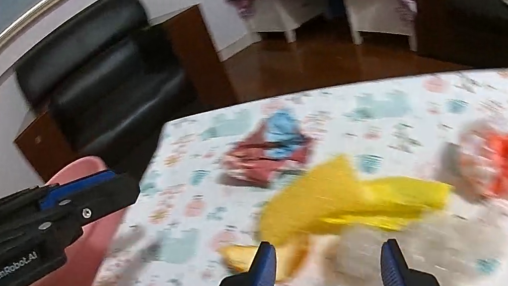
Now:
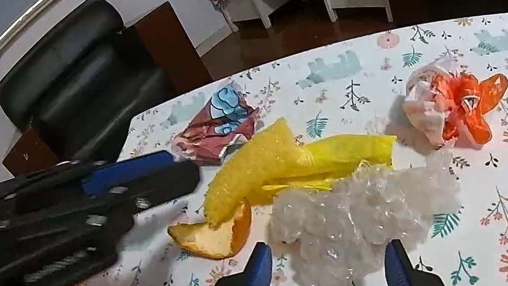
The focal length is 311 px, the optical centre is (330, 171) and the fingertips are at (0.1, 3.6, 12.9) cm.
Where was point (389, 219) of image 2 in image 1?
[448, 262]
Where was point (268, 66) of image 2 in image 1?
[317, 94]
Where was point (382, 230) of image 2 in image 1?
[441, 270]
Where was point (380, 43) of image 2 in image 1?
[427, 86]
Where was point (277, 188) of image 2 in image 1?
[339, 221]
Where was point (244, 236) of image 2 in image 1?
[303, 264]
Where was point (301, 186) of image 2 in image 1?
[365, 223]
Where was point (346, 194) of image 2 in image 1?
[412, 237]
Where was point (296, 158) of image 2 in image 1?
[358, 194]
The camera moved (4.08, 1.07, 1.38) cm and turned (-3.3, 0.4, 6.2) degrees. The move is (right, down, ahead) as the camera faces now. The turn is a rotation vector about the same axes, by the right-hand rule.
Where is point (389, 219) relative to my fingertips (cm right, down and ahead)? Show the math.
Same point in image 1: (448, 262)
Lens distortion: too large to triangulate
Depth ≈ 14.3 cm
Right of the camera = (x − centre x) × depth ÷ focal length = (389 − 330) × 14.3 ÷ 311 = 2.7 cm
Down from the camera = (y − centre y) × depth ÷ focal length = (219 − 171) × 14.3 ÷ 311 = 2.2 cm
From the fingertips = (right, down, depth) − fingertips = (2.7, 2.2, 14.3) − (0.1, 3.6, 12.9) = (2.6, -1.4, 1.4) cm
Is that point where the fingertips would close? no
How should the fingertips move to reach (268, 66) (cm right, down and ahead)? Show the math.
Same point in image 1: (317, 94)
Lens distortion: too large to triangulate
Depth ≈ 32.1 cm
Right of the camera ≈ -6.8 cm
Down from the camera ≈ -11.4 cm
From the fingertips = (right, down, depth) − fingertips = (-6.8, -11.4, 32.1) − (0.1, 3.6, 12.9) = (-6.9, -15.0, 19.2) cm
Is that point where the fingertips would close? no
